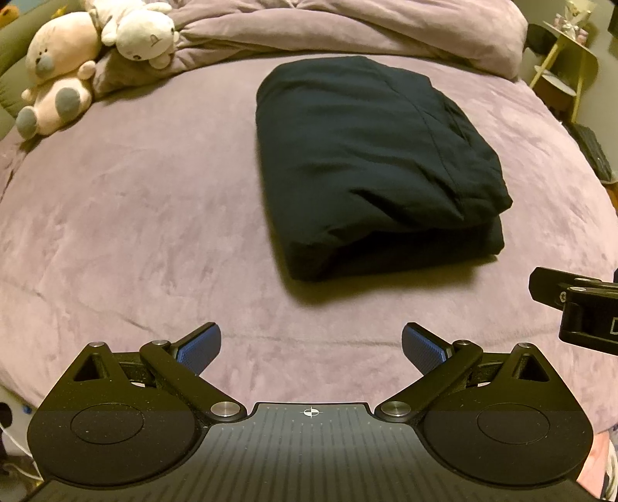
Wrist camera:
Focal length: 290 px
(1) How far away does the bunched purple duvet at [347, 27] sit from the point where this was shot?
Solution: 56.7 centimetres
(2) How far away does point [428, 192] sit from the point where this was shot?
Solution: 22.3 centimetres
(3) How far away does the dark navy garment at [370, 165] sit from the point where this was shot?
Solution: 23.5 centimetres
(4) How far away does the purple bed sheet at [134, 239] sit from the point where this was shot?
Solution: 34.8 centimetres
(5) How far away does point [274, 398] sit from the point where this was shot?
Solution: 24.5 centimetres
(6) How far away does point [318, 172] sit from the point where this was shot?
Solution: 24.7 centimetres
